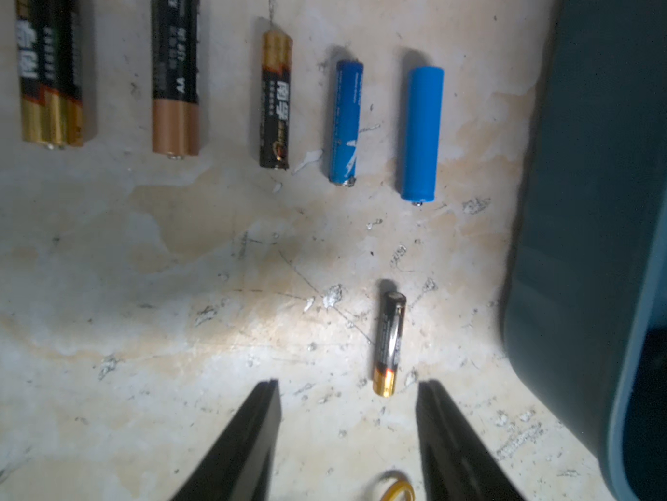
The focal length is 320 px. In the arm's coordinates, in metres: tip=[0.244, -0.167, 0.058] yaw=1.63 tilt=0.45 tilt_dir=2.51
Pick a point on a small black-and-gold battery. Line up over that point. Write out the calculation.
Small black-and-gold battery: at (388, 340)
Spot straight below the gripper: (326, 323)
Offset right in the picture ≈ 0.026 m
Offset up in the picture ≈ -0.007 m
Picture right, in the arm's axes = (cos(yaw), sin(yaw)) = (cos(1.63), sin(1.63)) = (-0.059, 0.998)
Picture up, in the arm's axes = (-sin(yaw), cos(yaw)) = (-0.998, -0.059)
Move = offset right × picture right + offset up × picture up = 0.026 × (-0.059, 0.998) + (-0.007) × (-0.998, -0.059) = (0.005, 0.026) m
Target = tip + move = (0.244, -0.167) + (0.005, 0.026) = (0.249, -0.141) m
Distance to move = √(0.005² + 0.026²) = 0.026 m
Lined up before moving (within 0.02 m)? 0.026 ≥ 0.02, so no
